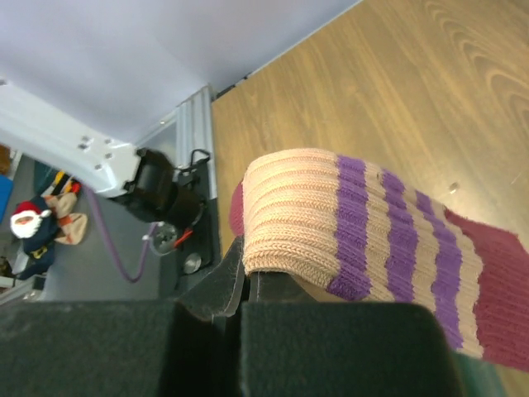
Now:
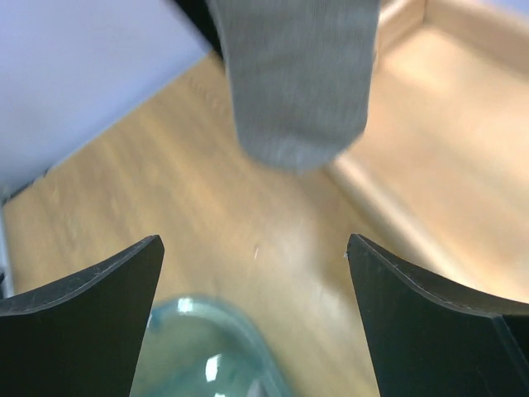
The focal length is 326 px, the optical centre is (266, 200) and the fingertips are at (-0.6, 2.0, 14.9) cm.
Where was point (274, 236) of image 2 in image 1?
[480, 180]
